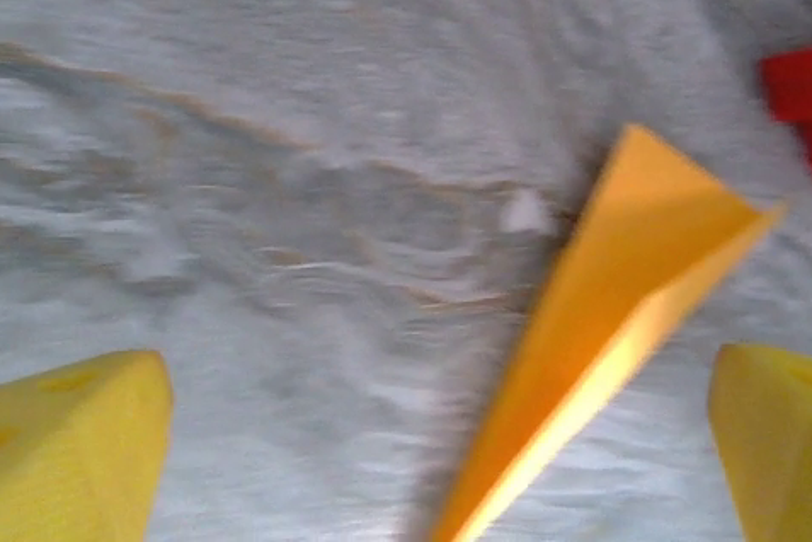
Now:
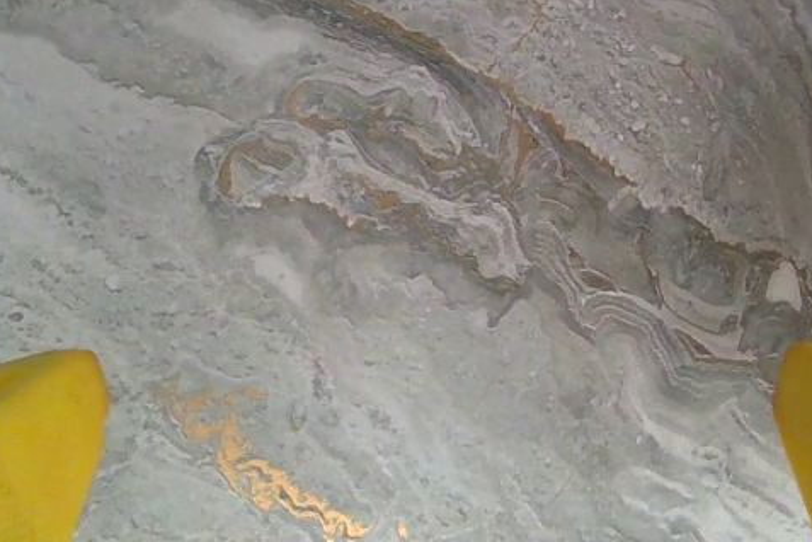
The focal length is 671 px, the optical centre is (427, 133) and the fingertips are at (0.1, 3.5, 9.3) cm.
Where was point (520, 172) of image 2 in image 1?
[160, 165]
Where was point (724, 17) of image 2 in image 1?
out of view
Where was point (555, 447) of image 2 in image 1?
[260, 434]
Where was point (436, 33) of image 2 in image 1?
[15, 37]
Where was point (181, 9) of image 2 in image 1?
out of view
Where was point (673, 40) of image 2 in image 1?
out of view
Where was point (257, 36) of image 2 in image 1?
out of view
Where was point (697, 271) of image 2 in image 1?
[410, 221]
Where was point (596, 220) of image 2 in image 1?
[274, 195]
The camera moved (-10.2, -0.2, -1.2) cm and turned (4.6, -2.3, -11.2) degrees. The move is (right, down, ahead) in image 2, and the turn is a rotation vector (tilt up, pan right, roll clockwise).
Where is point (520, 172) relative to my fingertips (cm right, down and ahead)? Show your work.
Match in image 1: (160, 165)
Lens distortion: small
With the camera's turn undone = (160, 165) rotated by (-4.6, 2.3, 11.2) degrees = (183, 169)
Disparity in x = 183 − 520 = -337 px
Pixels from centre = 183 − 427 = -244 px
Depth = (focal length × move right − pixels from centre × move ahead) / disparity = (671 × (-10.2) − (-244) × (-1.2)) / (-337) = (-6844.2 − 292.8) / (-337) = -7137 / (-337) = 21.2 cm
Right of the camera = (x − centre x) × depth / focal length = (520 − 427) × 21.2 / 671 = 2.9 cm
Down from the camera = (y − centre y) × depth / focal length = (172 − 133) × 21.2 / 671 = 1.2 cm
Offset = (right, down, depth) − fingertips = (2.9, 1.2, 21.2) − (0.1, 3.5, 9.3) = (2.8, -2.3, 11.9) cm
Would closing now pinch that exact spot? no
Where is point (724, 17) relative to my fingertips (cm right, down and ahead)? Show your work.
Match in image 1: out of view, so can't triangulate
Depth ≈ 25.6 cm
Right of the camera = (x − centre x) × depth / focal length = (724 − 427) × 25.6 / 671 = 11.3 cm
Down from the camera = (y − centre y) × depth / focal length = (17 − 133) × 25.6 / 671 = -4.4 cm
Offset = (right, down, depth) − fingertips = (11.3, -4.4, 25.6) − (0.1, 3.5, 9.3) = (11.2, -7.9, 16.3) cm
Would closing now pinch that exact spot? no
